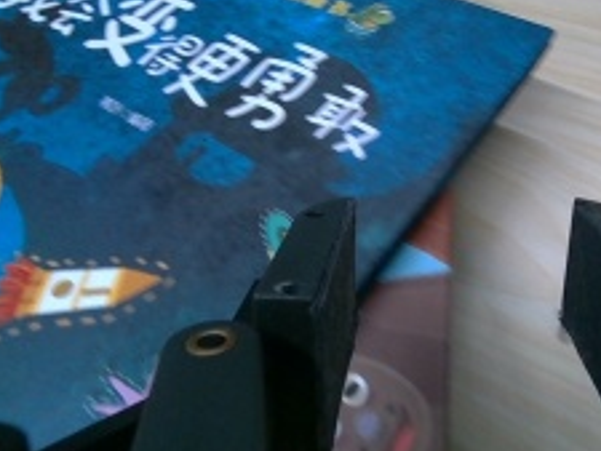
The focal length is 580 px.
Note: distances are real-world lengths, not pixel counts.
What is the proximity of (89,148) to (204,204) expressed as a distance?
4.4 cm

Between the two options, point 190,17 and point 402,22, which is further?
point 190,17

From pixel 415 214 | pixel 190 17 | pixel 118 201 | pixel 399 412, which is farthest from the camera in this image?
pixel 190 17

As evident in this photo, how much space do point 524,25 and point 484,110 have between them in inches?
1.59

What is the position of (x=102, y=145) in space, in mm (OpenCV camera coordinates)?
(-56, -24, 181)

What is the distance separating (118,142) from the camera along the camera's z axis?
0.18 m

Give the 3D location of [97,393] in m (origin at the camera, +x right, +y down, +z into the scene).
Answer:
(-0.044, 0.037, 0.140)

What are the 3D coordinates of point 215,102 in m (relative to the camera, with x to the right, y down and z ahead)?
(-0.025, -0.038, 0.183)

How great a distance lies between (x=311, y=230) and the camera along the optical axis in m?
0.09

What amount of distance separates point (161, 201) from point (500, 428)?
108 millimetres

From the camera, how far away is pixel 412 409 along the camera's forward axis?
12.3 centimetres

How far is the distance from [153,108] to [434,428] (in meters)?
0.13

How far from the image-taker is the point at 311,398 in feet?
0.24

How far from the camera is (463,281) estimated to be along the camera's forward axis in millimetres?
167

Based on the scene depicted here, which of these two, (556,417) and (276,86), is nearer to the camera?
(556,417)

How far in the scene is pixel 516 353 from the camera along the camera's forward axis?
0.15 meters

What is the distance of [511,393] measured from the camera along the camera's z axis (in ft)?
0.48

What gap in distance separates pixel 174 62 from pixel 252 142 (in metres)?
0.05

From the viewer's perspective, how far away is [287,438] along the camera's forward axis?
76 millimetres

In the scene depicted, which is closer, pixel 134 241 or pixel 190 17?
pixel 134 241

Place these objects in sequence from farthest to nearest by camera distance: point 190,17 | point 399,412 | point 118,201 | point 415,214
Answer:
point 190,17 → point 118,201 → point 415,214 → point 399,412

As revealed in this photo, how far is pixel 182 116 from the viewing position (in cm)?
18.2

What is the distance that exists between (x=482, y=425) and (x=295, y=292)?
3.82 inches
